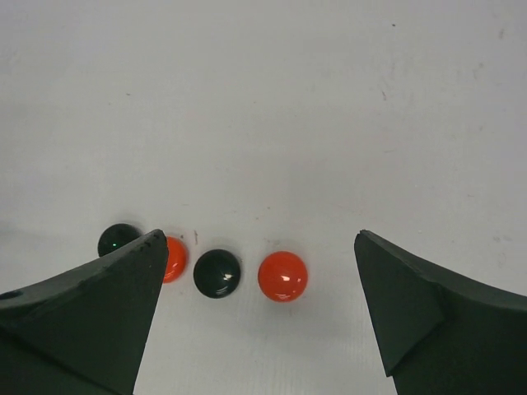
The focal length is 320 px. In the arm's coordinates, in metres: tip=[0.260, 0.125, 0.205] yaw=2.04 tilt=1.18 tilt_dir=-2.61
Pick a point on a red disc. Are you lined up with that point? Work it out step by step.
Red disc: at (282, 273)
Where the gripper would land if it went straight down: (291, 268)
Error right in the picture ≈ -0.009 m
Error up in the picture ≈ -0.004 m
Picture right, in the arm's axes = (cos(yaw), sin(yaw)) = (cos(2.04), sin(2.04)) = (-0.452, 0.892)
Picture up, in the arm's axes = (-sin(yaw), cos(yaw)) = (-0.892, -0.452)
Move = error right × picture right + error up × picture up = -0.009 × (-0.452, 0.892) + (-0.004) × (-0.892, -0.452) = (0.008, -0.006) m
New position = tip + move = (0.260, 0.125) + (0.008, -0.006) = (0.268, 0.119) m
Length of the move = √(0.008² + (-0.006)²) = 0.010 m
Lined up (within 0.02 m)? 0.010 < 0.02, so yes
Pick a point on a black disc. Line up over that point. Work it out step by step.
Black disc: at (216, 269)
Where the gripper would land if it went straight down: (291, 268)
Error right in the picture ≈ -0.074 m
Error up in the picture ≈ 0.000 m
Picture right, in the arm's axes = (cos(yaw), sin(yaw)) = (cos(2.04), sin(2.04)) = (-0.452, 0.892)
Picture up, in the arm's axes = (-sin(yaw), cos(yaw)) = (-0.892, -0.452)
Move = error right × picture right + error up × picture up = -0.074 × (-0.452, 0.892) + 0.000 × (-0.892, -0.452) = (0.033, -0.066) m
New position = tip + move = (0.260, 0.125) + (0.033, -0.066) = (0.293, 0.059) m
Length of the move = √(0.033² + (-0.066)²) = 0.074 m
Lined up already (within 0.02 m)? 0.074 ≥ 0.02, so no
